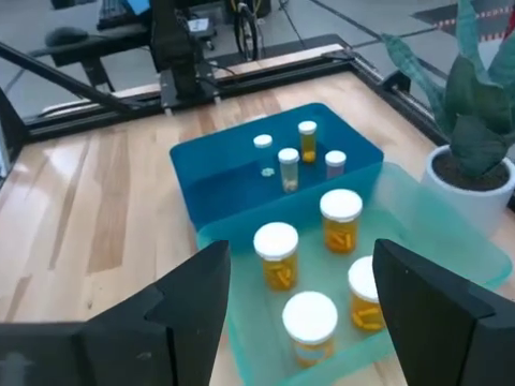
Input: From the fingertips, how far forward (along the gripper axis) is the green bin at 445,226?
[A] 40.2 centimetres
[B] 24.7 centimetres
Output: B
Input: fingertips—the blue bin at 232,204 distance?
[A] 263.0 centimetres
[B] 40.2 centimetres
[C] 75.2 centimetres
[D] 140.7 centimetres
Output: B
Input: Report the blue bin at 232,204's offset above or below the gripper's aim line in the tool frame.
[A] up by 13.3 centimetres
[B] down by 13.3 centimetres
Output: B
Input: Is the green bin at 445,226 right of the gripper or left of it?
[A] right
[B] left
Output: A
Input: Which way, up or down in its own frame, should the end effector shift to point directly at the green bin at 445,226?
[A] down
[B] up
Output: A
